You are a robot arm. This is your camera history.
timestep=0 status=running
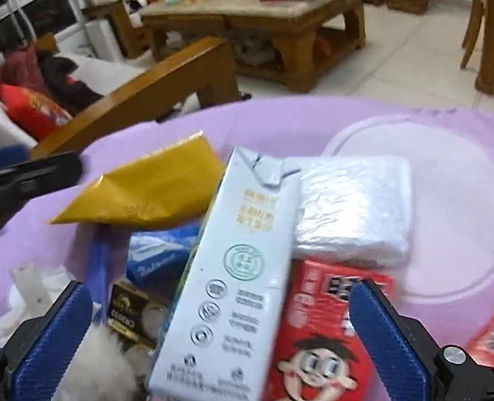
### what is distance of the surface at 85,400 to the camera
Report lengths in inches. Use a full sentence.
Relative to the camera, the surface at 85,400 sits at a depth of 4.9 inches.

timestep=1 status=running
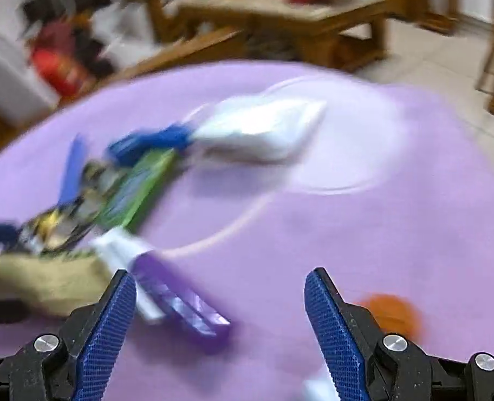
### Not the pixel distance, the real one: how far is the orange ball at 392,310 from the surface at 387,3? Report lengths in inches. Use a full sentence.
The orange ball at 392,310 and the surface at 387,3 sit about 86.9 inches from each other.

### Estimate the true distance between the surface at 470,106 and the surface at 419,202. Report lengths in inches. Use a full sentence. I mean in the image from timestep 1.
The vector from the surface at 470,106 to the surface at 419,202 has a length of 72.4 inches.

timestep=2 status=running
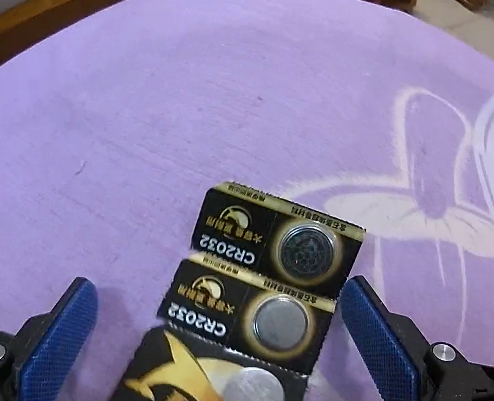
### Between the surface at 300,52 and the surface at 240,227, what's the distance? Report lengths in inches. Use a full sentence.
The distance separating the surface at 300,52 and the surface at 240,227 is roughly 5.2 inches.

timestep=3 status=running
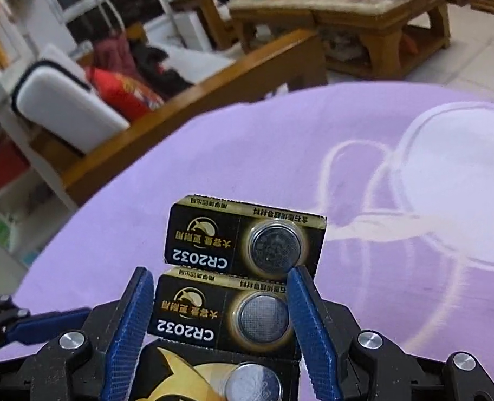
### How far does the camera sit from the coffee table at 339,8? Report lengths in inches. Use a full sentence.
The z-distance from the camera to the coffee table at 339,8 is 56.4 inches.

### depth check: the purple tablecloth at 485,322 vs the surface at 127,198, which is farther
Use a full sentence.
Between the purple tablecloth at 485,322 and the surface at 127,198, the one lying at greater depth is the surface at 127,198.

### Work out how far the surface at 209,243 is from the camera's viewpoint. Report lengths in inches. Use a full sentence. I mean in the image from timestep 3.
The surface at 209,243 has a depth from the camera of 5.0 inches.

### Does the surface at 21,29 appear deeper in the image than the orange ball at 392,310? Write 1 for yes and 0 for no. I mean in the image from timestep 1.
1

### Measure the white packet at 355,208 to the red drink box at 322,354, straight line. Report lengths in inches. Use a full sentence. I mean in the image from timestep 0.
Going straight from the white packet at 355,208 to the red drink box at 322,354 covers 3.7 inches.

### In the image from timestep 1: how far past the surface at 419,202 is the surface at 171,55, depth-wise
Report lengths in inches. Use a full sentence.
Compared with the surface at 419,202, the surface at 171,55 is farther from the lens by 27.6 inches.

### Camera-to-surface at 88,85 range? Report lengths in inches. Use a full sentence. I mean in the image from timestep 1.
The surface at 88,85 lies at roughly 41.7 inches from the camera.

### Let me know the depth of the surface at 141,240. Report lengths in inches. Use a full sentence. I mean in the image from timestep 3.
The distance between the lens and the surface at 141,240 is 12.4 inches.

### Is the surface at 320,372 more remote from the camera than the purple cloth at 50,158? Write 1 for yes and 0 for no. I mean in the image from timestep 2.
0

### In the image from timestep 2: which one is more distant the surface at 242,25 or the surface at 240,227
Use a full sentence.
In terms of distance to the camera, between the surface at 242,25 and the surface at 240,227 the larger belongs to the surface at 242,25.

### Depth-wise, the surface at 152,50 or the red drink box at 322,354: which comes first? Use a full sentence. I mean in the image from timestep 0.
Of the red drink box at 322,354 and the surface at 152,50, the one nearer the lens is the red drink box at 322,354.

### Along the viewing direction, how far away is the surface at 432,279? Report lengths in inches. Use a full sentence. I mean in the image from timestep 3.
The camera sees the surface at 432,279 at a depth of 7.7 inches.

